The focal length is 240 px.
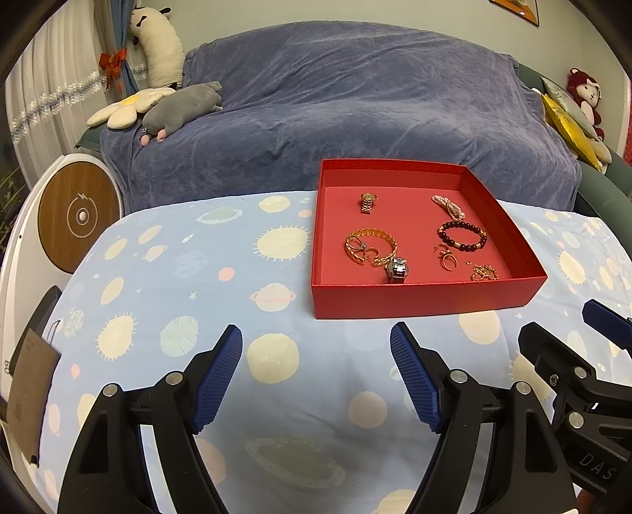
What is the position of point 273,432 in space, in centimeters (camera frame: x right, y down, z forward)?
(-3.3, 12.5, 15.1)

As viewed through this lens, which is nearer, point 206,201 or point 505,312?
point 505,312

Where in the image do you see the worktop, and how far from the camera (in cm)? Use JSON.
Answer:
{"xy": [277, 380], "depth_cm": 18.1}

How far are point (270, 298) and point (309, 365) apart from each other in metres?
0.08

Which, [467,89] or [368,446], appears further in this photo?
[467,89]

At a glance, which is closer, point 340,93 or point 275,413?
point 275,413

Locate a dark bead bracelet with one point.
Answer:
(461, 236)

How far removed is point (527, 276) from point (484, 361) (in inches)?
4.52

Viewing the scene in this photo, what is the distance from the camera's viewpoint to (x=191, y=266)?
0.903ft

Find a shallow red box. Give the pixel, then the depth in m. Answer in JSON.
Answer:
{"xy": [427, 303], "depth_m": 0.195}

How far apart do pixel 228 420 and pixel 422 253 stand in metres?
0.26

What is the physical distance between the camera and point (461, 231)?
288mm

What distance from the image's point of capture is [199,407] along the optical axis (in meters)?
0.06

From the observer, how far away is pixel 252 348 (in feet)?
0.66

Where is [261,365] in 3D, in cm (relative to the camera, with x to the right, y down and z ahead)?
(-4.7, 8.3, 19.1)

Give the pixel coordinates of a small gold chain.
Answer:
(484, 273)

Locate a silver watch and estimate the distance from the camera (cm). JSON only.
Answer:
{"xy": [397, 270], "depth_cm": 21.2}

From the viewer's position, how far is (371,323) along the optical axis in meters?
0.21

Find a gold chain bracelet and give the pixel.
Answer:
(371, 246)

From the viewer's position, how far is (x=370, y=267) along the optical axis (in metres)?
0.26

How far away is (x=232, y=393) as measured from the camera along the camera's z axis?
0.568 feet

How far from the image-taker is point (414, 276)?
24.5cm

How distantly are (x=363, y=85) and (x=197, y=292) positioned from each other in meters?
1.09
